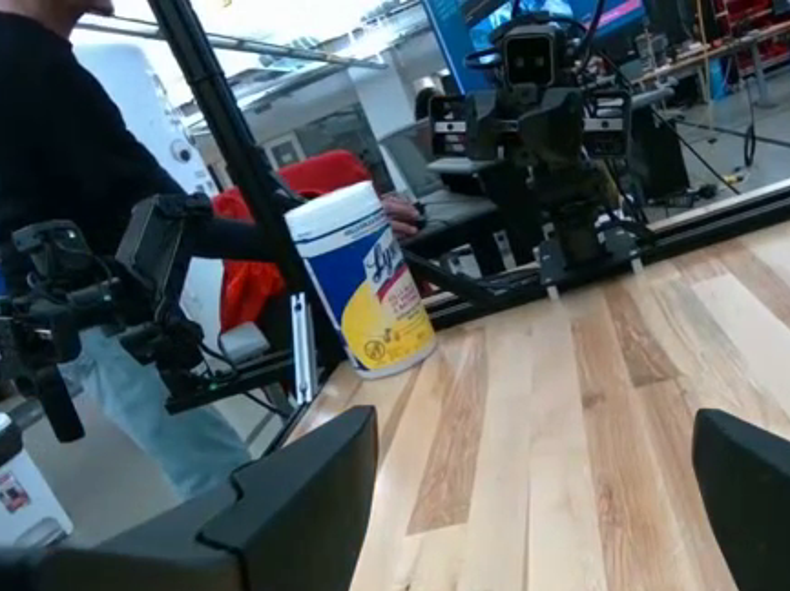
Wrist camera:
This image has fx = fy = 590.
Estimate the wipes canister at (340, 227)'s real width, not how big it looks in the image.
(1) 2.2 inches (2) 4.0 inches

2

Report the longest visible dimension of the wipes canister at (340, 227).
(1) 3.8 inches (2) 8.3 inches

2

